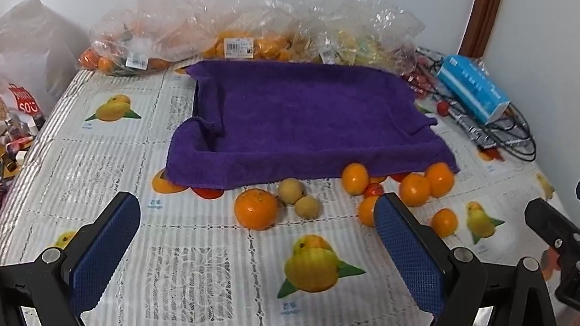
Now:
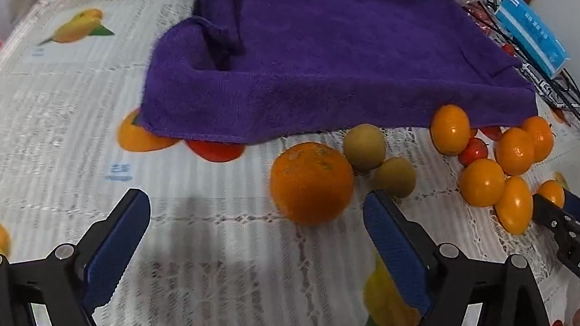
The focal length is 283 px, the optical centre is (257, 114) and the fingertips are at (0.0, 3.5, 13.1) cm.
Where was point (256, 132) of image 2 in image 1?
[228, 183]
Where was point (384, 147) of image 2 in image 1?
[303, 190]
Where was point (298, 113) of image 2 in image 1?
[252, 173]
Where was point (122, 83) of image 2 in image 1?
[151, 153]
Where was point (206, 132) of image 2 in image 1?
[203, 183]
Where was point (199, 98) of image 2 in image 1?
[197, 164]
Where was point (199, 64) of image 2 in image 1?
[197, 146]
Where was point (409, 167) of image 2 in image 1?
[320, 202]
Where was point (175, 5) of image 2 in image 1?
[180, 97]
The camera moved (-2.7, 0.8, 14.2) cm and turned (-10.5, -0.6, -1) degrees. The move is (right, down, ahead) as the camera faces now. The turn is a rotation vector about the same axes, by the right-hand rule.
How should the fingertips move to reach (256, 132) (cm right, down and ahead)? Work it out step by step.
Same point in image 1: (228, 183)
Lens distortion: small
Without the rotation = (228, 183) rotated by (10.5, 0.6, 1) degrees = (231, 129)
Parallax in x = 231 - 256 = -25 px
Pixels from centre = 231 - 257 = -26 px
Depth = (focal length * move right - pixels from centre * move ahead) / parallax = (283 * (-2.7) - (-26) * 14.2) / (-25) = (-764.1 - (-369.2)) / (-25) = -394.9 / (-25) = 15.8 cm
Right of the camera = (x - centre x) * depth / focal length = (256 - 257) * 15.8 / 283 = -0.1 cm
Down from the camera = (y - centre y) * depth / focal length = (132 - 114) * 15.8 / 283 = 1.0 cm
Offset = (right, down, depth) - fingertips = (-0.1, 1.0, 15.8) - (0.0, 3.5, 13.1) = (-0.1, -2.5, 2.7) cm
Would the fingertips close on that exact spot? no
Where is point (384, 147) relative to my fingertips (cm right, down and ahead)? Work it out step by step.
Same point in image 1: (303, 190)
Lens distortion: too large to triangulate
Depth by eye: about 15.1 cm
Right of the camera: about 7.4 cm
Down from the camera: about 1.9 cm
Offset = (right, down, depth) - fingertips = (7.4, 1.9, 15.1) - (0.0, 3.5, 13.1) = (7.4, -1.6, 2.0) cm
Would the fingertips close on that exact spot? no
